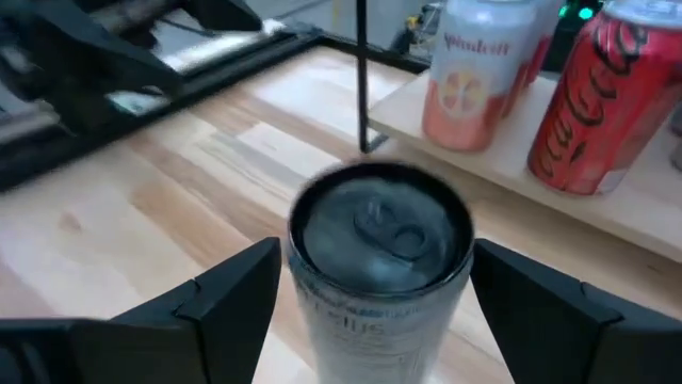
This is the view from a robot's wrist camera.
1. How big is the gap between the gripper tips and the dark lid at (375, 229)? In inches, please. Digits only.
0.5
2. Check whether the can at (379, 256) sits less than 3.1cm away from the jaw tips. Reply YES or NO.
YES.
